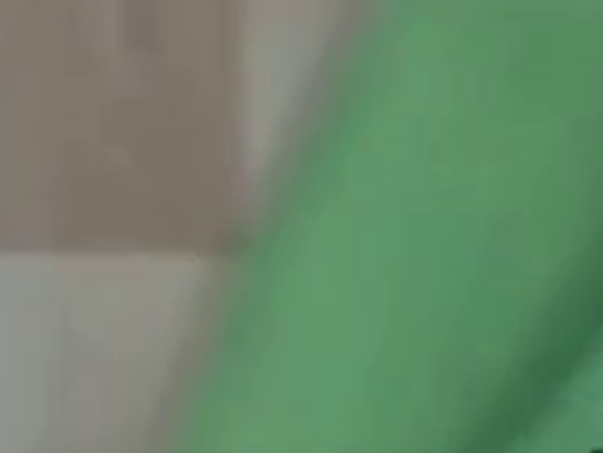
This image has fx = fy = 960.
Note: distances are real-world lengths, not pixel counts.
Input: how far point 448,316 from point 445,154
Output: Around 32 millimetres, point to point.
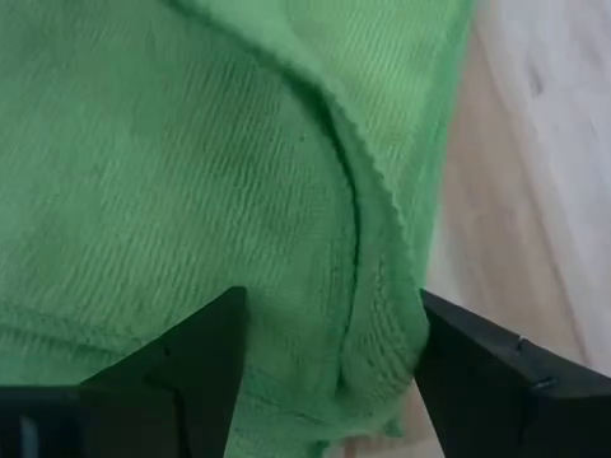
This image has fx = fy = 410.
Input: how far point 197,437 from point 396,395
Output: Around 51 millimetres, point to point.
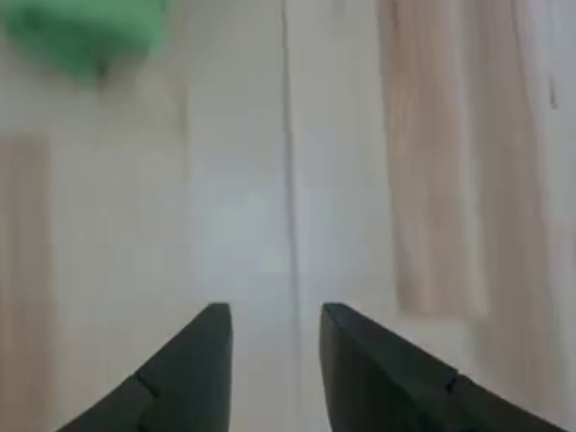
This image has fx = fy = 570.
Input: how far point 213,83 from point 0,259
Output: Around 104 millimetres, point to point.
